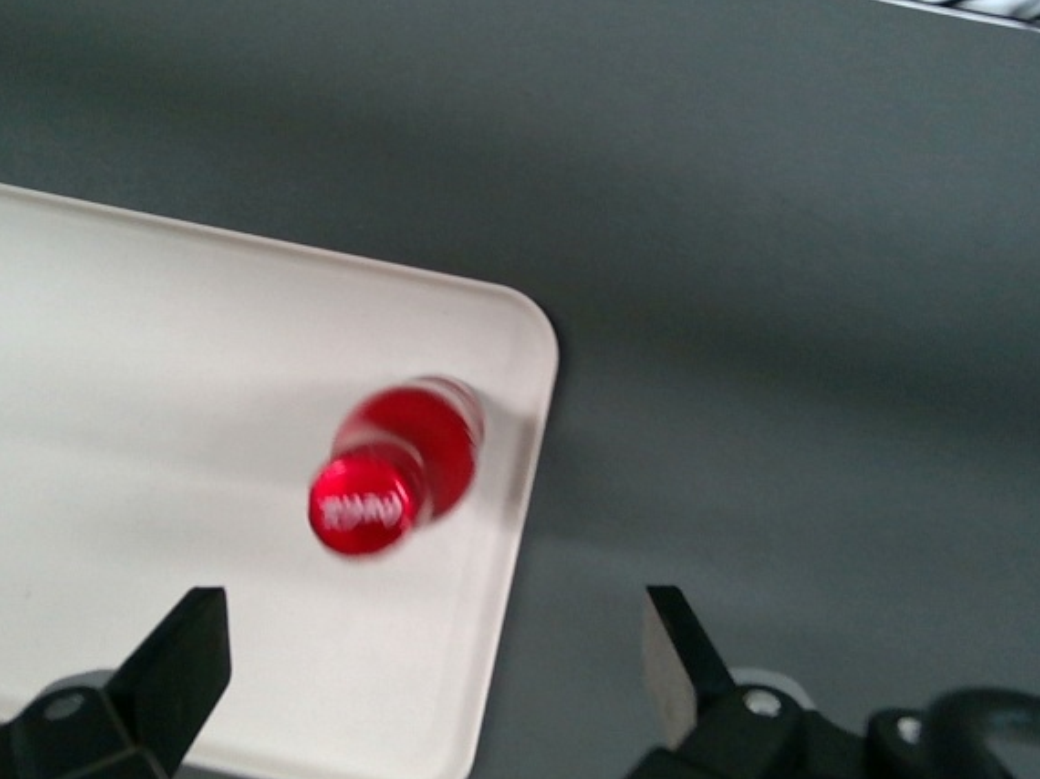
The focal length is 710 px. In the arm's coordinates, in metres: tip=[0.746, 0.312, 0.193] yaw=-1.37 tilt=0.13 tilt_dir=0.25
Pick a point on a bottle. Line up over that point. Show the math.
Bottle: pixel (400, 466)
Spot straight below the gripper: (444, 527)
Offset right in the image ≈ -0.008 m
Offset up in the image ≈ 0.026 m
Image right, in the arm's axes = (cos(yaw), sin(yaw)) = (cos(-1.37), sin(-1.37)) = (0.199, -0.980)
Image up, in the arm's axes = (-sin(yaw), cos(yaw)) = (0.980, 0.199)
Move = offset right × image right + offset up × image up = -0.008 × (0.199, -0.980) + 0.026 × (0.980, 0.199) = (0.024, 0.013) m
New position = tip + move = (0.746, 0.312) + (0.024, 0.013) = (0.770, 0.325) m
Distance to move = √(0.024² + 0.013²) = 0.027 m
Lined up before the move (within 0.02 m)? 0.027 ≥ 0.02, so no
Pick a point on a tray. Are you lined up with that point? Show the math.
Tray: pixel (117, 389)
Spot straight below the gripper: (444, 527)
Offset right in the image ≈ -0.173 m
Offset up in the image ≈ 0.041 m
Image right, in the arm's axes = (cos(yaw), sin(yaw)) = (cos(-1.37), sin(-1.37)) = (0.199, -0.980)
Image up, in the arm's axes = (-sin(yaw), cos(yaw)) = (0.980, 0.199)
Move = offset right × image right + offset up × image up = -0.173 × (0.199, -0.980) + 0.041 × (0.980, 0.199) = (0.006, 0.178) m
New position = tip + move = (0.746, 0.312) + (0.006, 0.178) = (0.752, 0.490) m
Distance to move = √(0.006² + 0.178²) = 0.178 m
Lined up (within 0.02 m)? 0.178 ≥ 0.02, so no
